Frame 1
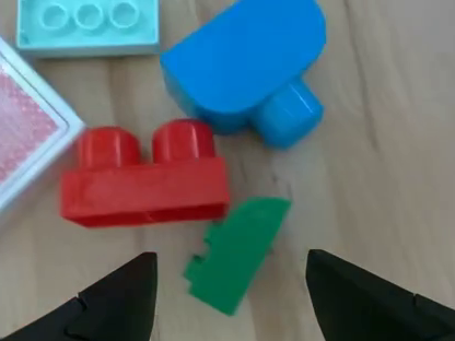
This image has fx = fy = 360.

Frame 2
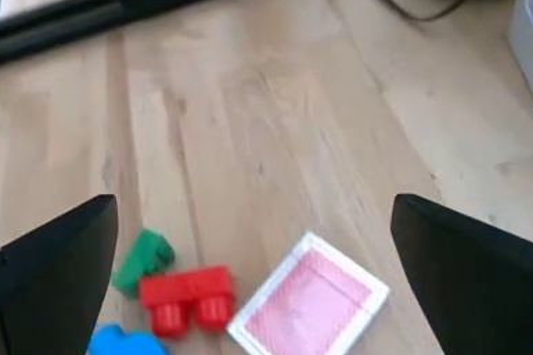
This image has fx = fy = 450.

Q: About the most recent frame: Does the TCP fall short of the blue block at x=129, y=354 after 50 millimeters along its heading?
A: yes
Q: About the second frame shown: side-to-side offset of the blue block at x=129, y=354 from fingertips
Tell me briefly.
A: Maybe 64 millimeters to the left.
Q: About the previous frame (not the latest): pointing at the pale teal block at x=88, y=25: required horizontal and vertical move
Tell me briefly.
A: About 60 millimeters to the left and 75 millimeters up.
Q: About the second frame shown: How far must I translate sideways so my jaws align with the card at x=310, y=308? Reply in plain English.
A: 54 millimeters to the right to line up with the card at x=310, y=308.
